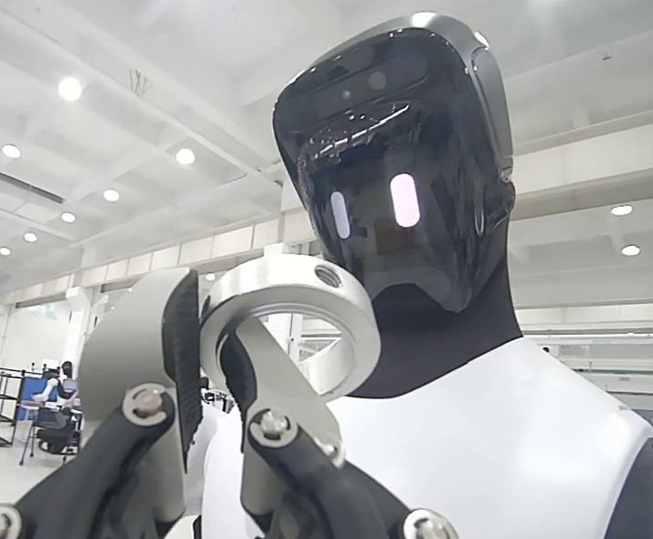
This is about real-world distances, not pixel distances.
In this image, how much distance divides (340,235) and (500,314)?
0.133 m

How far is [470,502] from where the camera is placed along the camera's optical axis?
0.228m

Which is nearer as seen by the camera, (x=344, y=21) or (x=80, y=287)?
(x=344, y=21)

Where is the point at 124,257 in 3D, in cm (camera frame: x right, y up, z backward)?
(-369.1, 27.4, -754.6)

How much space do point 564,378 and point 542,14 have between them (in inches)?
216.52

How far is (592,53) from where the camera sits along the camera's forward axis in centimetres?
504.0

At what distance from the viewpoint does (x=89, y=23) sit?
422.5cm

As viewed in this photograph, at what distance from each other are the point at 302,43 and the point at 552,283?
523.2 centimetres

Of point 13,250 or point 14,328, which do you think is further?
point 13,250

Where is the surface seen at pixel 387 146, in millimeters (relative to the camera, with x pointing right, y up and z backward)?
(40, 84, -326)

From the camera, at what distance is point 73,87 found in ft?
16.725

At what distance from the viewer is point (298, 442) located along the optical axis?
3.33 inches

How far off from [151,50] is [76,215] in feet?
12.754

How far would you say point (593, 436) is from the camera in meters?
0.270

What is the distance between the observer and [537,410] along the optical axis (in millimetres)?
284

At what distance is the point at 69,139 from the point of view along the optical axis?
583.8 centimetres

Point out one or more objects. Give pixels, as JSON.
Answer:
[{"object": "silver metal ring", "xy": [272, 283]}]

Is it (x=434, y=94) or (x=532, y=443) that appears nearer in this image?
(x=532, y=443)
